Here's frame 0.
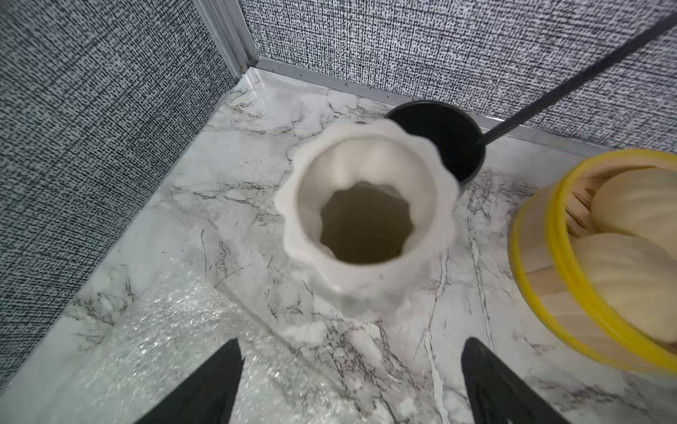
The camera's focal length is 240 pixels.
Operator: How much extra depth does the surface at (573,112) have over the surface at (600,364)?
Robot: 8.5 centimetres.
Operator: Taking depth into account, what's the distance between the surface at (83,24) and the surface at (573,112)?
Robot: 54.3 centimetres.
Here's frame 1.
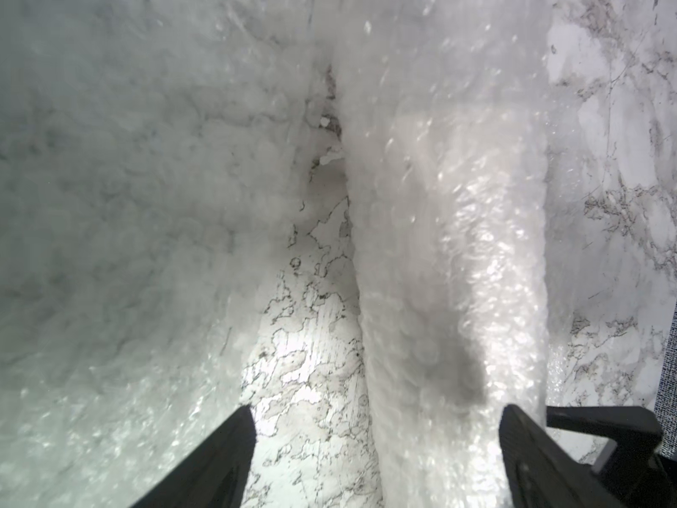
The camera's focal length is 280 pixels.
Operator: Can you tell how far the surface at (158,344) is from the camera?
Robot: 12.2 centimetres.
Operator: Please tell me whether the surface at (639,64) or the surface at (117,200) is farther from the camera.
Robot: The surface at (639,64).
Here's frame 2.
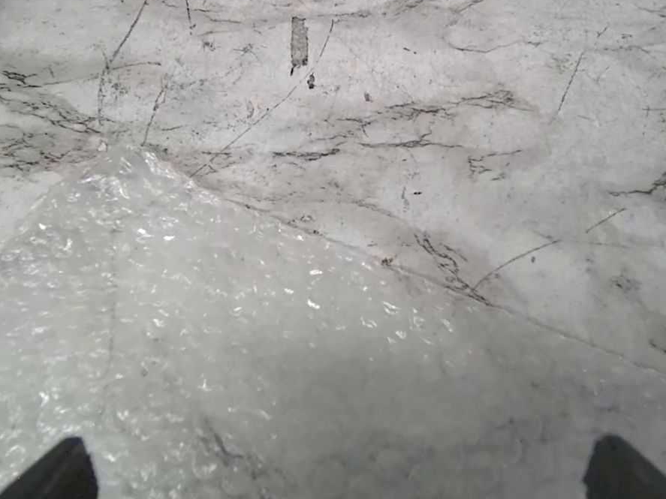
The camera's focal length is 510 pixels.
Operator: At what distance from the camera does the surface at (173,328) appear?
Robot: 18.5 centimetres.
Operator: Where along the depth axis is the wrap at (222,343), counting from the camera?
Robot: 18.3 centimetres.
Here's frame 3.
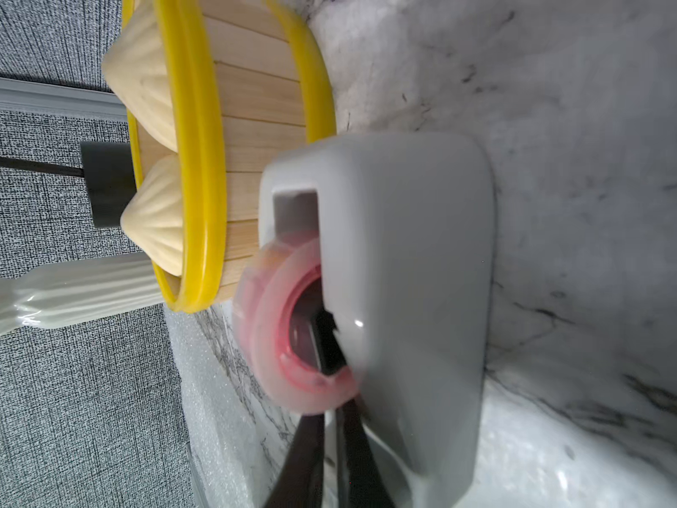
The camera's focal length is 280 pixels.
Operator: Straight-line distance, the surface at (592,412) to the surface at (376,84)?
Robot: 10.5 centimetres.
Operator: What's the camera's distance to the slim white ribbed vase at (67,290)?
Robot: 26.0 centimetres.
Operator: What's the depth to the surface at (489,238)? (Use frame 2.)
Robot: 20.6 centimetres.
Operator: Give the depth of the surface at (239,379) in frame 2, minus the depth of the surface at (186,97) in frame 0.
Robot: -18.0 centimetres.
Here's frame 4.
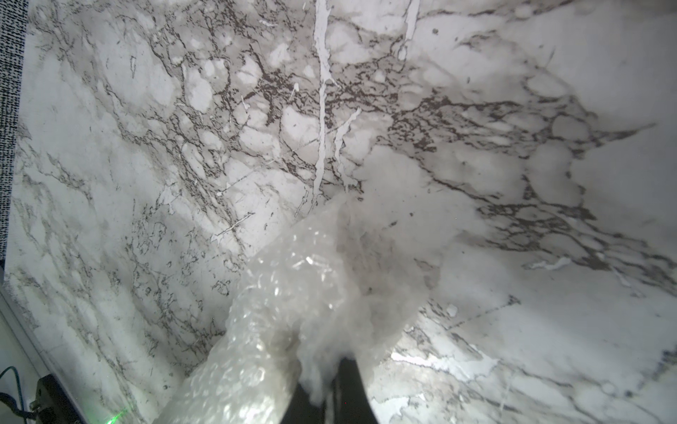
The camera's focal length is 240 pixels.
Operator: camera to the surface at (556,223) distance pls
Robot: 9.8 centimetres.
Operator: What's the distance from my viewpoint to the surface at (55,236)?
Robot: 27.1 centimetres.
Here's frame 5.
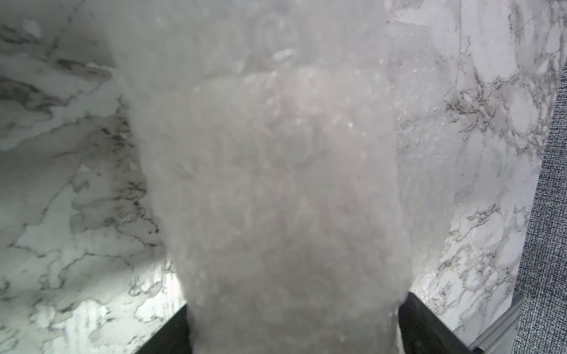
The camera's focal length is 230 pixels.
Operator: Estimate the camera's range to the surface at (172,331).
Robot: 7.6 centimetres.
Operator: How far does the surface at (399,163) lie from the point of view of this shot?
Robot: 18.4 centimetres.
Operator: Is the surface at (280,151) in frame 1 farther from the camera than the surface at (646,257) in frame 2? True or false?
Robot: False.
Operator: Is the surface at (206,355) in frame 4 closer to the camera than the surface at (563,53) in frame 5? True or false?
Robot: True.
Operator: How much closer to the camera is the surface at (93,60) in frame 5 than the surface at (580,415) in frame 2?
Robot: 8.4 centimetres.
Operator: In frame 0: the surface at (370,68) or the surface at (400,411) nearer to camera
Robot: The surface at (400,411).
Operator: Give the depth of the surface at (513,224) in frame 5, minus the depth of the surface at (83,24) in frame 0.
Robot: 12.2 centimetres.
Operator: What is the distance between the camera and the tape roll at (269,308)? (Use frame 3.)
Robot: 6.5 centimetres.
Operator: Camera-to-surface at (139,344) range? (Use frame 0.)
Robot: 22.1 centimetres.
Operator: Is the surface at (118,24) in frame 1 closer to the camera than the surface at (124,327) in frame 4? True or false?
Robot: True.
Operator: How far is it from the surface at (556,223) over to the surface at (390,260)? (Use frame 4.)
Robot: 7.0 centimetres.
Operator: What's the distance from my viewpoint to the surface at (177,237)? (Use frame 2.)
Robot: 20.5 centimetres.
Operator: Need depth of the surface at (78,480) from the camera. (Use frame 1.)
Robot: 11.7 centimetres.
